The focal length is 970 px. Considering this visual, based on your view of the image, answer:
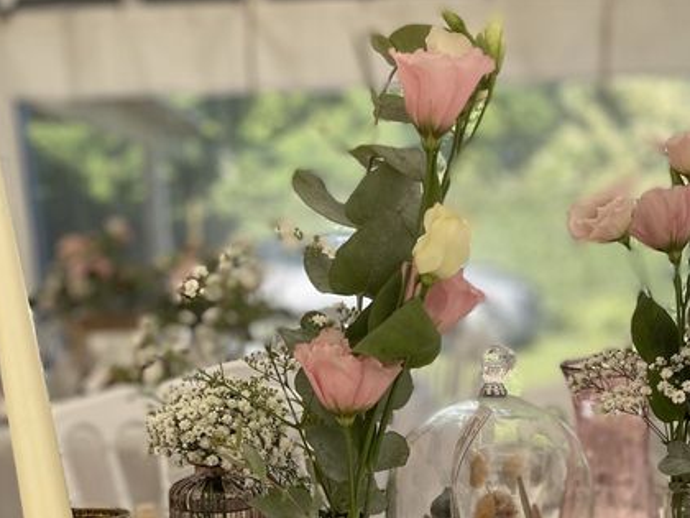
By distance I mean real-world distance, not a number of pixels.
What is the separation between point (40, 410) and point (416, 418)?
174 cm

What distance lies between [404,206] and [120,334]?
9.13 ft

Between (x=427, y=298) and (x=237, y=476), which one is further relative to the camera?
(x=237, y=476)

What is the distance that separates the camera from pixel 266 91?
12.7ft

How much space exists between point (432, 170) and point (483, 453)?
359 millimetres

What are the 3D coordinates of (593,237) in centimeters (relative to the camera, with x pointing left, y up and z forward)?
(-20, 2, 79)

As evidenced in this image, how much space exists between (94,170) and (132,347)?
2752 millimetres

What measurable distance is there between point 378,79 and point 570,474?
3.12m

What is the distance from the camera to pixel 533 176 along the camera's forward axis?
464 centimetres

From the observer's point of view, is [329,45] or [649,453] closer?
[649,453]

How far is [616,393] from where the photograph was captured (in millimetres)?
776

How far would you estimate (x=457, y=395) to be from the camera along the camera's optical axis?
3.05m

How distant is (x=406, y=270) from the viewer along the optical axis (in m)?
0.68

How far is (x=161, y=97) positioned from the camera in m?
4.33

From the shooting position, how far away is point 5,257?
631mm

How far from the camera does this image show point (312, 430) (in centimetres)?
72

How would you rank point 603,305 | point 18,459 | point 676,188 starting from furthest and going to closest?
point 603,305 > point 676,188 > point 18,459

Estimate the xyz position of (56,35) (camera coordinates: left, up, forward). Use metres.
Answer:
(1.12, 0.87, 3.87)

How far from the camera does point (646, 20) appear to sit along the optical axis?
3605 millimetres

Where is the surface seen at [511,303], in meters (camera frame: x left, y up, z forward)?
(-0.82, -0.22, 4.74)

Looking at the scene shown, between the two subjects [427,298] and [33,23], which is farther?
[33,23]

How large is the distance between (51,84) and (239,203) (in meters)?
0.99

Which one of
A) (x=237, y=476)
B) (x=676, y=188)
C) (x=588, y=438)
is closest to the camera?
(x=676, y=188)
